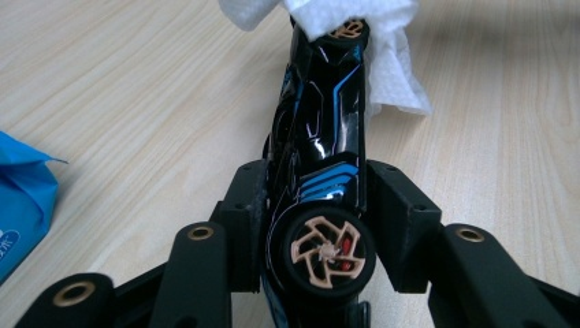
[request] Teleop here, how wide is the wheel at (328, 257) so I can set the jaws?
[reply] Around 2.2 centimeters
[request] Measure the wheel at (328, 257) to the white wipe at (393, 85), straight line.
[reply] Around 9.8 centimeters
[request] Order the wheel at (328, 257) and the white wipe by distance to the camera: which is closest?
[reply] The wheel
